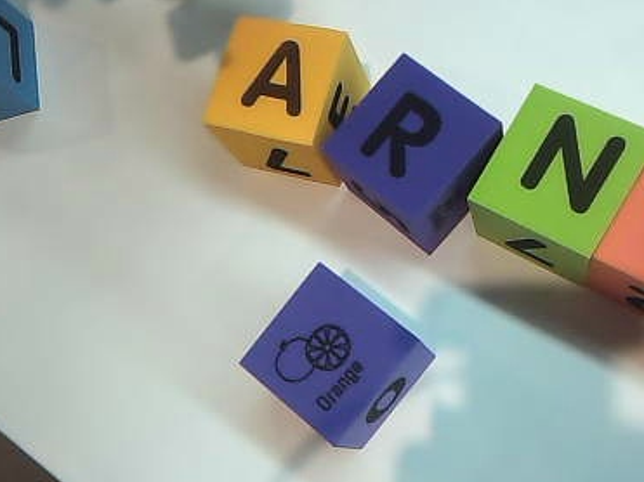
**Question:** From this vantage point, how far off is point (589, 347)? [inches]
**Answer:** 13 in

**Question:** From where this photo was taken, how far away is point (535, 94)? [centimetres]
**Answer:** 31 cm

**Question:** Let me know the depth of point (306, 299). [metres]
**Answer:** 0.31 m

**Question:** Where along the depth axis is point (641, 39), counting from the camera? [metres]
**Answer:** 0.36 m

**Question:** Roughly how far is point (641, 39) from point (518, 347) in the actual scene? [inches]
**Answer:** 6 in

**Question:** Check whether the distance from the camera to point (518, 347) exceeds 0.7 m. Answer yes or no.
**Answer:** no

